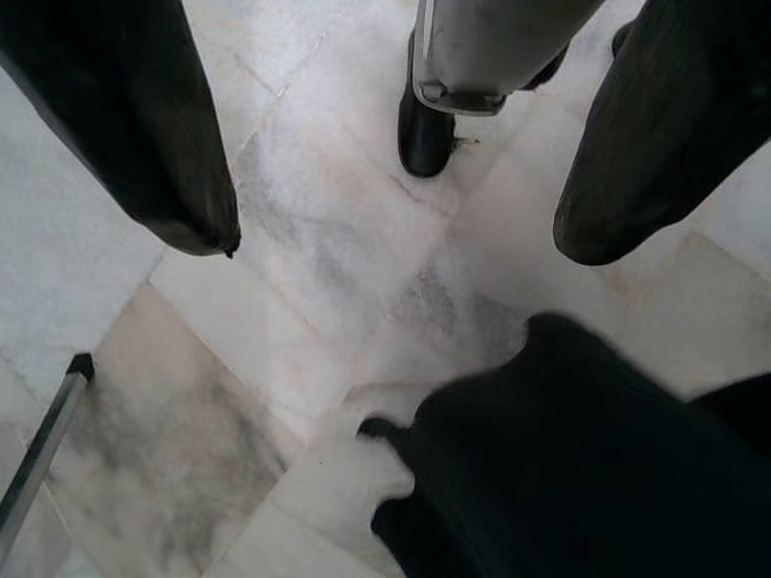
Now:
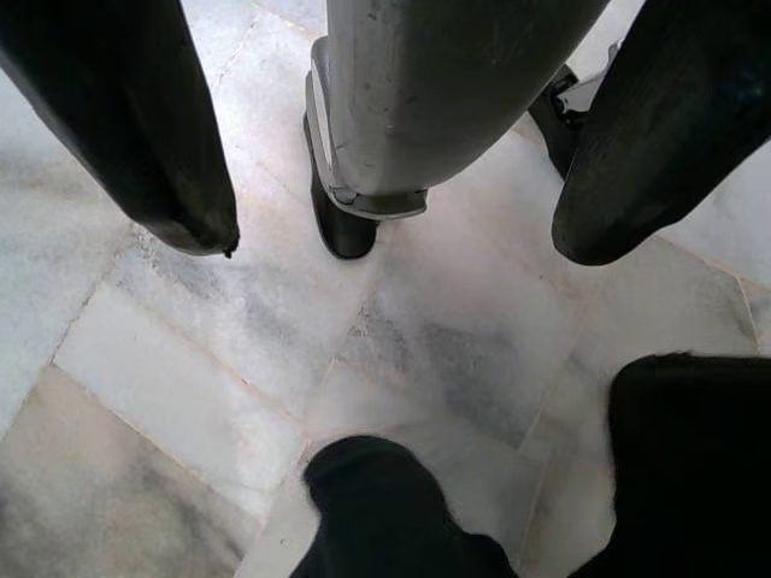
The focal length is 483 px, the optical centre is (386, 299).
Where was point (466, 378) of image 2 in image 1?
[505, 350]
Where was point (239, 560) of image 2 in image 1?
[282, 471]
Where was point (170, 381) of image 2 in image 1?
[243, 311]
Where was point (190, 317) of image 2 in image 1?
[267, 258]
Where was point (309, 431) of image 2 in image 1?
[356, 374]
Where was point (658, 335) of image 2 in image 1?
[697, 339]
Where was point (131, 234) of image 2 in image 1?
hidden
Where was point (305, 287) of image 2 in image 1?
[371, 245]
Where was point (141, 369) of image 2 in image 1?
[220, 297]
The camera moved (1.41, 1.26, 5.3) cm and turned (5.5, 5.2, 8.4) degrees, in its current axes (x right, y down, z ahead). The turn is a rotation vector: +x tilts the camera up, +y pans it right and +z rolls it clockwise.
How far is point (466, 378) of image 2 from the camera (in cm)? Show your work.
Match in image 1: (505, 350)
Lens distortion: small
Corrected for the turn = (505, 350) rotated by (-5.5, -5.2, -8.4) degrees = (470, 381)
Disparity in x = 470 − 466 = 4 px, too small to triangulate
Estimated depth ≈ 58.1 cm
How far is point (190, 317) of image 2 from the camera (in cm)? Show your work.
Match in image 1: (267, 258)
Lens distortion: small
Corrected for the turn = (267, 258) rotated by (-5.5, -5.2, -8.4) degrees = (218, 325)
Disparity in x = 218 − 190 = 28 px
Pixels from centre = 218 − 386 = -168 px
Depth = (focal length × move right − pixels from centre × move ahead) ÷ disparity = (483 × 1.41 − (-168) × 5.3) ÷ 28 = (681.03 − (-890.4)) ÷ 28 = 1571.43 ÷ 28 = 56.1 cm
